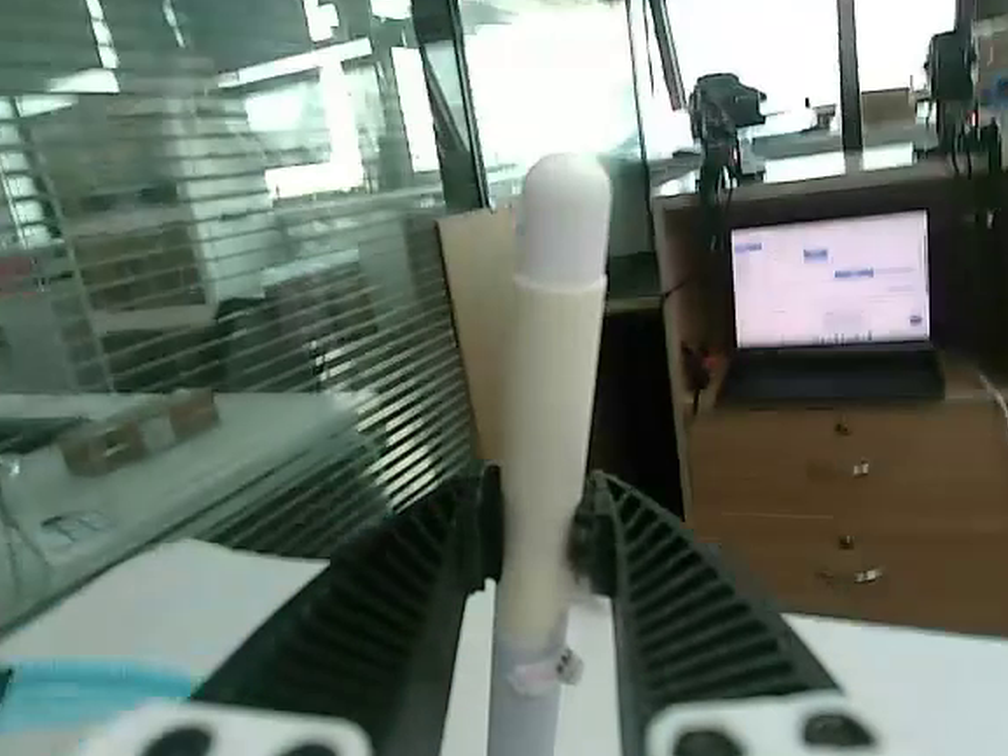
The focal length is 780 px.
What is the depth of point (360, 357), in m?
1.08
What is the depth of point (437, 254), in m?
1.23
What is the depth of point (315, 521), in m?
1.01
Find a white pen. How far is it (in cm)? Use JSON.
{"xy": [552, 430], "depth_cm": 12.2}
